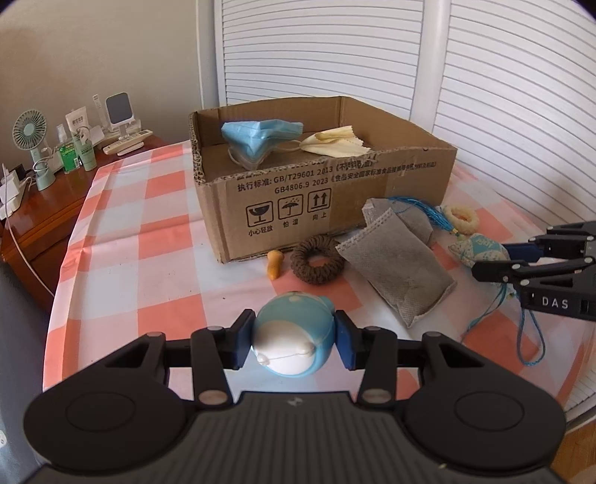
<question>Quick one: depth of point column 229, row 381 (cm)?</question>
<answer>15.3 cm.</answer>
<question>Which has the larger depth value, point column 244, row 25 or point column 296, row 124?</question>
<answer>Point column 244, row 25.</answer>
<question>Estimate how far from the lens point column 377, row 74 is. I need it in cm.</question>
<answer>48.9 cm.</answer>
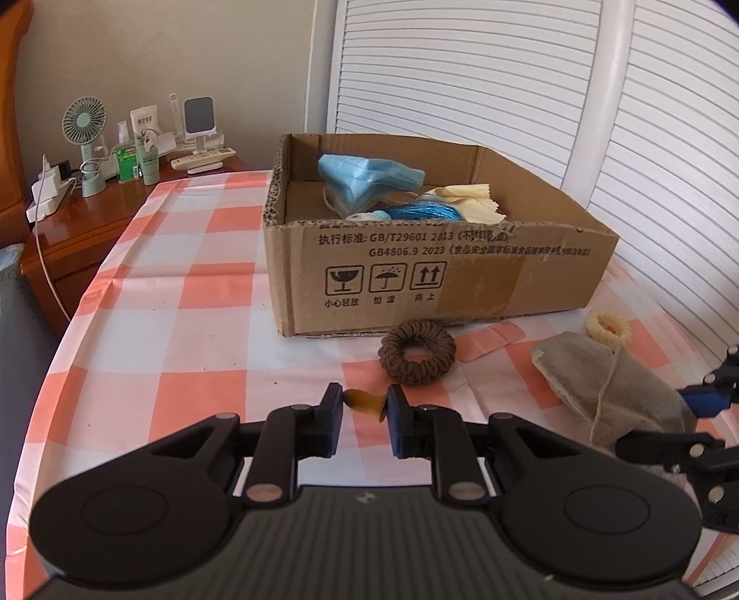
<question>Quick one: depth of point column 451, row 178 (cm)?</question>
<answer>41.0 cm.</answer>
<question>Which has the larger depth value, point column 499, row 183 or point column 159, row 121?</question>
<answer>Point column 159, row 121.</answer>
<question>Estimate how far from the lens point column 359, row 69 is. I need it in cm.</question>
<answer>73.8 cm.</answer>
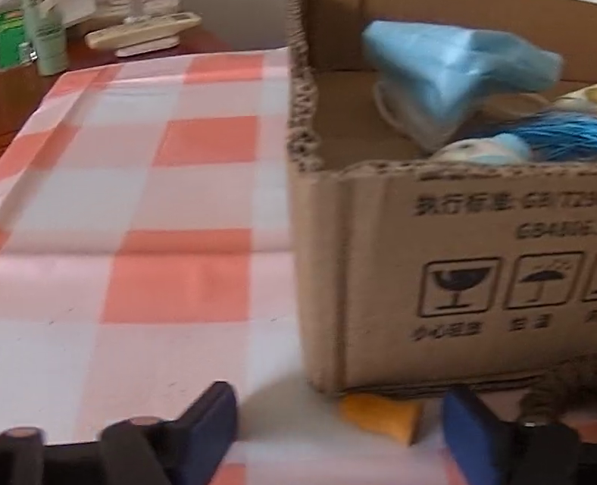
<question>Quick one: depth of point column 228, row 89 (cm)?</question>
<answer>35.6 cm.</answer>
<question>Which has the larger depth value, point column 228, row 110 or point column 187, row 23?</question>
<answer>Point column 187, row 23.</answer>
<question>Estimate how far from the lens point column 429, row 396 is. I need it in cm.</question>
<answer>16.2 cm.</answer>
